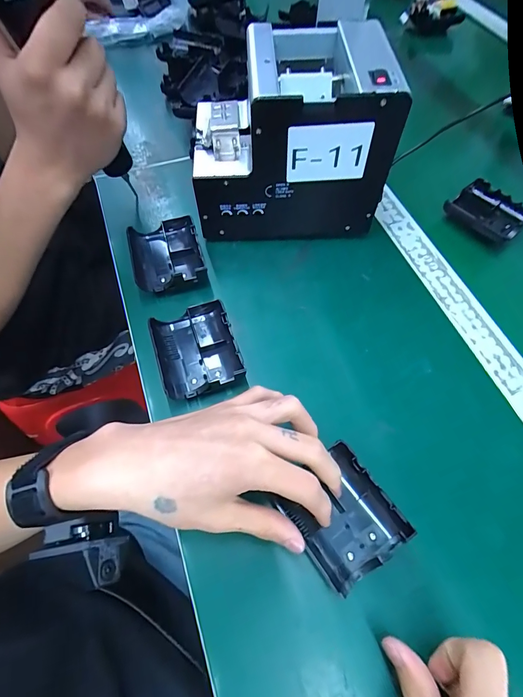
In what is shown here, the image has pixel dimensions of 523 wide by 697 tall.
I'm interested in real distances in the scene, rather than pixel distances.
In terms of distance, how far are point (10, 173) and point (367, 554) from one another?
408 mm

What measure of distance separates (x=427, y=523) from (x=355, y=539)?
0.203 feet

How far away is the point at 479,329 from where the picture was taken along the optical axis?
0.349 metres

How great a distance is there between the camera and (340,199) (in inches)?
13.87

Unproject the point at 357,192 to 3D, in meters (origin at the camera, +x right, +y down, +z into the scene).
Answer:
(0.092, -0.150, 0.346)

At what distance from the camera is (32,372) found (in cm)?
51.9

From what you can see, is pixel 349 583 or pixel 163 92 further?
pixel 163 92

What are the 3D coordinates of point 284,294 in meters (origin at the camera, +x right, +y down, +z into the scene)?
(0.024, -0.056, 0.373)

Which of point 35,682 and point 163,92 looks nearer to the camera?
point 35,682

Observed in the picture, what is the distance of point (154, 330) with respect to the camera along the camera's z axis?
323mm

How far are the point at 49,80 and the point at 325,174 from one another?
227 millimetres

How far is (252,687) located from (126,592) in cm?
16.3

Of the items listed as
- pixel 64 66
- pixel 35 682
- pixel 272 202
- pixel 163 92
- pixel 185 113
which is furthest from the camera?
pixel 163 92

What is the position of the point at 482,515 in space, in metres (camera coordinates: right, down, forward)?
(0.166, 0.125, 0.271)

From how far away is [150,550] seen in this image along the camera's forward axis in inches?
17.32

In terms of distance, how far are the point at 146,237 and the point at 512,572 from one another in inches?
16.62

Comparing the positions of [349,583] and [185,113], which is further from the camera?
[185,113]

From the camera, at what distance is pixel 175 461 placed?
0.212m

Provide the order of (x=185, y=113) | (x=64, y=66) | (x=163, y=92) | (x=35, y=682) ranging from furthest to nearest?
(x=163, y=92) > (x=185, y=113) > (x=64, y=66) > (x=35, y=682)

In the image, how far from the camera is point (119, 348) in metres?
0.575

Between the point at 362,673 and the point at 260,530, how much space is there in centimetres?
11.2

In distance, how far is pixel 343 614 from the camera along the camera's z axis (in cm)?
24.8

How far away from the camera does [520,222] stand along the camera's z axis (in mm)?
400
